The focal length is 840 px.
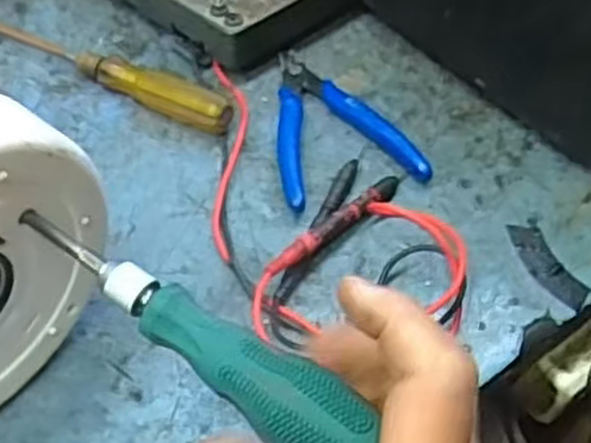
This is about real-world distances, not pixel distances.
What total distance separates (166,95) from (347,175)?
11.4 cm

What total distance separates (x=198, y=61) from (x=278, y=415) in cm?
29.2

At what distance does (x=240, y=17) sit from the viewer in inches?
18.99

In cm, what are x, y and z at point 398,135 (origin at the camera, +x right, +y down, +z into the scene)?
(5.8, -4.9, 47.3)

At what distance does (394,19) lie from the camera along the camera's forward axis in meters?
0.529

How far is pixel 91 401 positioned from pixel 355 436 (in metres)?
0.162

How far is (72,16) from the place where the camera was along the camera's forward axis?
555 mm

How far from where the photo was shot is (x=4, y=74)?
51.6 centimetres

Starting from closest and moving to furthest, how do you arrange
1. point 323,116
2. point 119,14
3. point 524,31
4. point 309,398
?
point 309,398
point 524,31
point 323,116
point 119,14

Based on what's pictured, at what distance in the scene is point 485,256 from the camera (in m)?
0.434

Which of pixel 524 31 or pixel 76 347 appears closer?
pixel 76 347

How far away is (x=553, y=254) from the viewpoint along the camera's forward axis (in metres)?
0.434

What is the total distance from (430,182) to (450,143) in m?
0.033

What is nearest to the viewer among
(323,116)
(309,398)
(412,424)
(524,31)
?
(412,424)

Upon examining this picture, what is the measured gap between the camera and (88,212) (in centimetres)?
34.9

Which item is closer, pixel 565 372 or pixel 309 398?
pixel 309 398

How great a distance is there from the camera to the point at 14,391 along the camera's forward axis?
0.375 metres

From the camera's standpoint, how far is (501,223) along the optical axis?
0.447 m

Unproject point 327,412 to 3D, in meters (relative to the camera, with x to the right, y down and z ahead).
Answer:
(0.010, 0.061, 0.268)

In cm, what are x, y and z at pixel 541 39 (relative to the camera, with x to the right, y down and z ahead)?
(12.9, -9.6, 44.4)

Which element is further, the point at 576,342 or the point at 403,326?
the point at 576,342

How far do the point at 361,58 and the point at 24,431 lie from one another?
0.297 meters

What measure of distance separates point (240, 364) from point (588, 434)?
902mm
